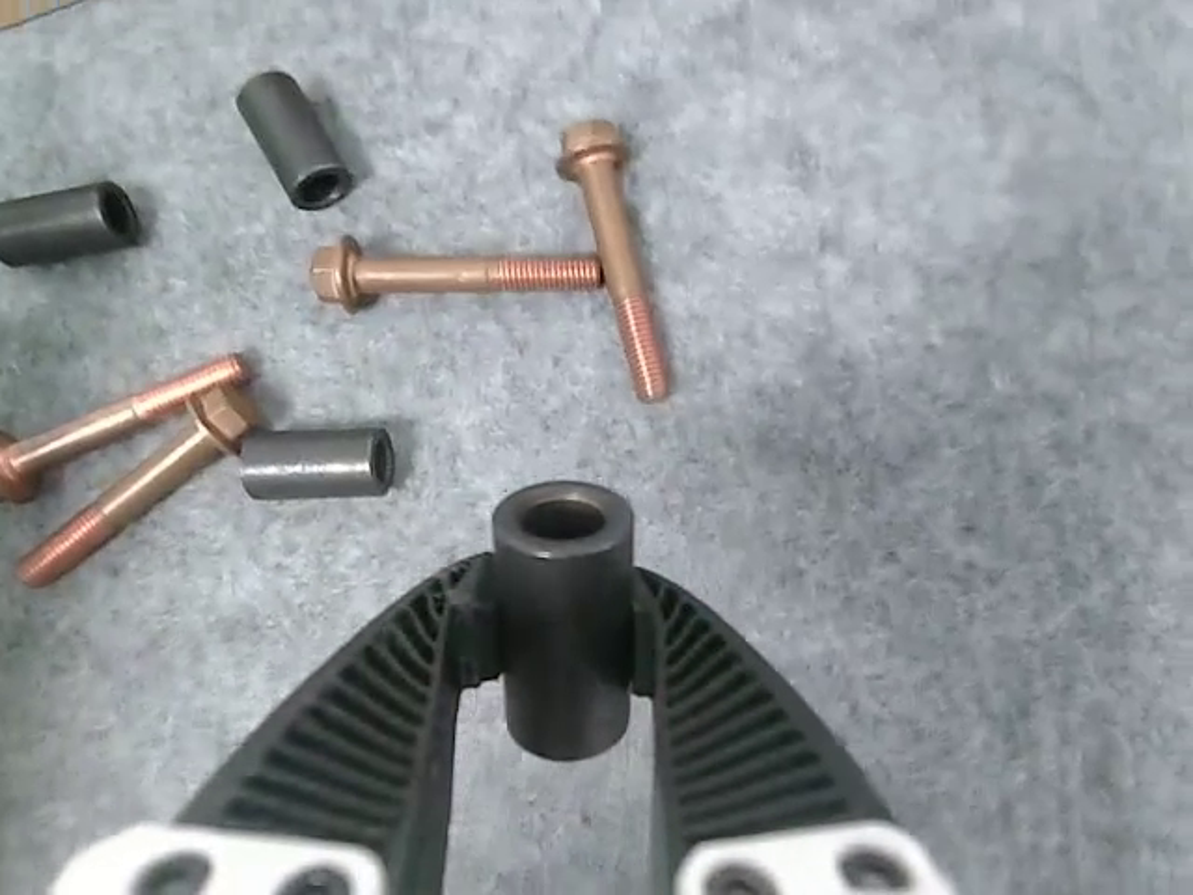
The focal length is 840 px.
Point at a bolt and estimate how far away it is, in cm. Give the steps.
Position in the image: (593, 148)
Endpoints: (585, 121), (633, 387)
Size in pixels = √((633 - 585)² + (387 - 121)²) = 270 px
Physical size ≈ 7.1 cm
Depth = focal length · physical size / size in pixels = 840 · 7.1 / 270 = 22.1 cm
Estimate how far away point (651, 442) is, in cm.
22.1
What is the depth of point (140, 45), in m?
0.252
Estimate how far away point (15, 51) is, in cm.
25.5
